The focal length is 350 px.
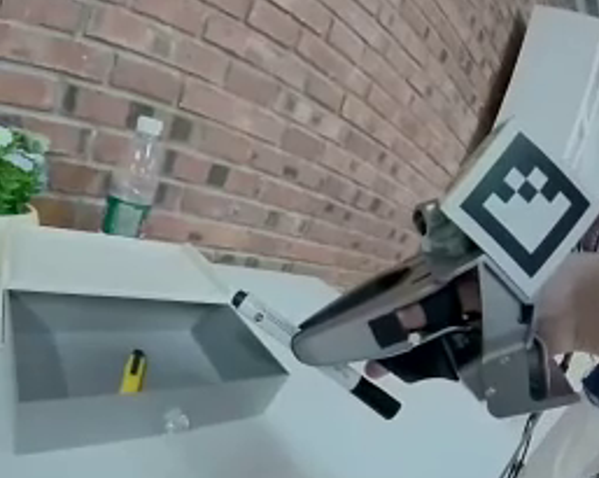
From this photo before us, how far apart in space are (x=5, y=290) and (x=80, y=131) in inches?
13.12

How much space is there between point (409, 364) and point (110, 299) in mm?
269

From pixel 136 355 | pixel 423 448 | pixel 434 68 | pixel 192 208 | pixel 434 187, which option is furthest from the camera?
pixel 434 187

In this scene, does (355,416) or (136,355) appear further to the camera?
(355,416)

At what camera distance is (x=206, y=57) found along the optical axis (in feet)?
1.85

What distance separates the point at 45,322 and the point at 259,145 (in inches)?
21.28

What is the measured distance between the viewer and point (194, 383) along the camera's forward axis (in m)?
0.32

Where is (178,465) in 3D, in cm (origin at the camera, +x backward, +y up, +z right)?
(-22.2, -17.2, -8.4)

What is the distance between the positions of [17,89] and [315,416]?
57.7 centimetres

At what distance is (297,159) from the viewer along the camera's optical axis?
2.598 feet

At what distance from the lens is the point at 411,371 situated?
0.824 feet

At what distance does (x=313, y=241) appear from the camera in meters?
0.94

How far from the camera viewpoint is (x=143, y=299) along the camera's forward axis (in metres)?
0.33

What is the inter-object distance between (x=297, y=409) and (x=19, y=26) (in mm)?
605

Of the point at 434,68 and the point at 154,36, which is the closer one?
the point at 154,36

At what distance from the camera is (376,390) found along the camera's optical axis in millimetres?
246

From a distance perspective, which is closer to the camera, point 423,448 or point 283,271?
point 423,448

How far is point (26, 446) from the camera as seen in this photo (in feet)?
0.51

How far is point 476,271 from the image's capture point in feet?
0.61

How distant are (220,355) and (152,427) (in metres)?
0.14

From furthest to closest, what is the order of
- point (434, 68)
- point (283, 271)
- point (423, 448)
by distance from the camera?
1. point (434, 68)
2. point (283, 271)
3. point (423, 448)

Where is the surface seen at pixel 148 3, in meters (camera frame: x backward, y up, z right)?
(-0.466, 0.365, -0.198)

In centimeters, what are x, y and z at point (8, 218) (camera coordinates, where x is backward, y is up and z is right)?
(-32.7, 4.1, -33.6)
